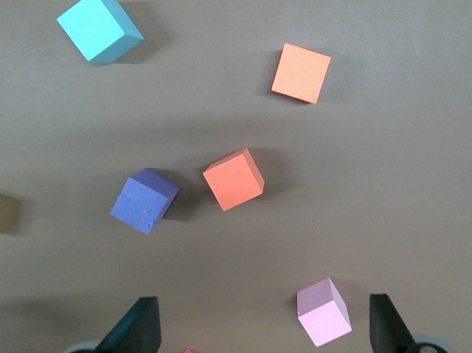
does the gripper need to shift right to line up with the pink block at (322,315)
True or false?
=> True.
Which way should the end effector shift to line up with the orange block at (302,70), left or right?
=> Right.
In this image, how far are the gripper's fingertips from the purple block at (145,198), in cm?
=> Approximately 36.5 cm.
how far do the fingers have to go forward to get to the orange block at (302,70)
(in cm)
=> Approximately 29.3 cm.
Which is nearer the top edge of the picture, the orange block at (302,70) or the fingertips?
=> The orange block at (302,70).
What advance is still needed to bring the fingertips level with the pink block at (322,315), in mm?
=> Approximately 333 mm.
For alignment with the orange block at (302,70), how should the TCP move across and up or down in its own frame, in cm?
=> Right 3.0 cm / up 14.8 cm.
